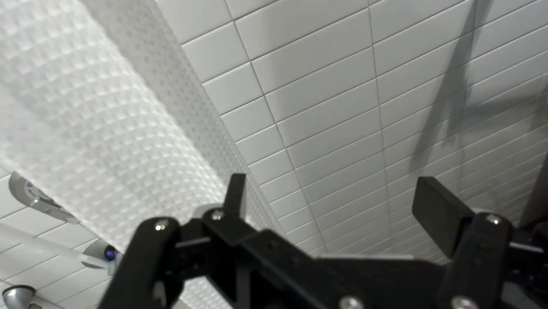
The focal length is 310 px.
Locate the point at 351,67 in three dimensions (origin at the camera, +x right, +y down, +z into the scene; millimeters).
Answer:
(152, -173, 621)

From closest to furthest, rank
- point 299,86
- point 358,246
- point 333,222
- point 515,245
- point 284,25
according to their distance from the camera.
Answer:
point 515,245 → point 284,25 → point 299,86 → point 333,222 → point 358,246

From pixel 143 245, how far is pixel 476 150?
41.21 inches

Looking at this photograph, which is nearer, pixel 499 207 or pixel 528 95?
pixel 528 95

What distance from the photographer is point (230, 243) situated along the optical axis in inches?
3.82

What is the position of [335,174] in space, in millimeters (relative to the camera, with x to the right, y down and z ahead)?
(161, 53, 828)

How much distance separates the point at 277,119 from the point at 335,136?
16.0 centimetres

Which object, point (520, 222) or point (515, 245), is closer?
point (515, 245)

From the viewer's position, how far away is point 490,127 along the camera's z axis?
87.2 cm

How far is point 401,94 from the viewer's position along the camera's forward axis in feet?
2.311

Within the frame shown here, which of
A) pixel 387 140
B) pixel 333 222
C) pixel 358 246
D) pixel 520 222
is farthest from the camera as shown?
pixel 520 222

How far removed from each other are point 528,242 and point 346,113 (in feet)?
1.979

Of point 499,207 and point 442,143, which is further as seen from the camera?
point 499,207

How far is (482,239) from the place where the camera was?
9.7 centimetres

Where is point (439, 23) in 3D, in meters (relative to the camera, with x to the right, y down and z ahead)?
(0.319, -0.254, 0.610)

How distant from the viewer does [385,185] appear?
919 mm

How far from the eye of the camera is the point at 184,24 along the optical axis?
492 millimetres

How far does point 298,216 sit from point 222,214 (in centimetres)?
80.7

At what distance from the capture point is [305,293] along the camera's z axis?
7.2 centimetres

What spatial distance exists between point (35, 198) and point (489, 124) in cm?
107.1

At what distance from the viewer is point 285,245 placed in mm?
92

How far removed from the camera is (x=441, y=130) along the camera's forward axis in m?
0.826

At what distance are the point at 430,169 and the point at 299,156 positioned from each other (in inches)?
17.38
